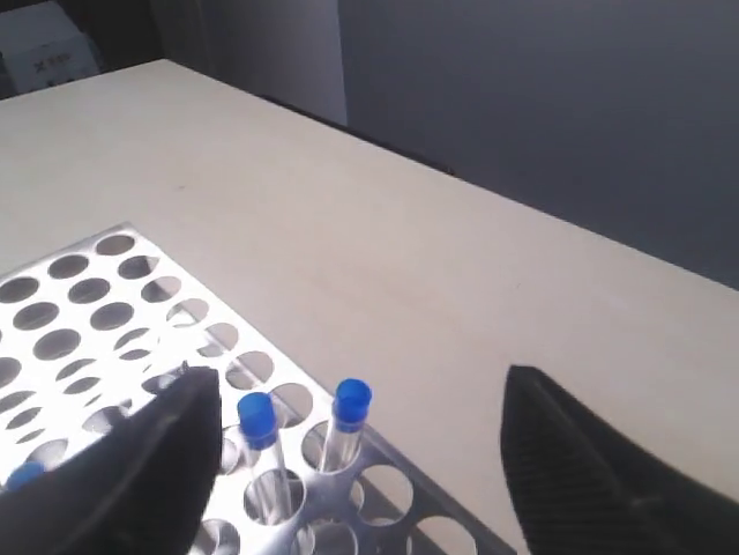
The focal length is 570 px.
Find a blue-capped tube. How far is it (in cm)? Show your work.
Pixel: (352, 398)
Edges: (329, 423), (362, 430)
Size in the image = √((362 − 329)² + (430 − 423)²) = 34 px
Real size ≈ 1.1 cm
Depth = focal length × real size / size in the image = 570 × 1.1 / 34 = 18.4 cm
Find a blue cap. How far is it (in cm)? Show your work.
Pixel: (258, 422)
Edges: (250, 393), (264, 448)
Size in the image = √((264 − 250)² + (448 − 393)²) = 57 px
Real size ≈ 1.9 cm
Depth = focal length × real size / size in the image = 570 × 1.9 / 57 = 19.0 cm
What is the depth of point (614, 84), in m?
0.702
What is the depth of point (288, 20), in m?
1.210
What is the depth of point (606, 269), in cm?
43.7
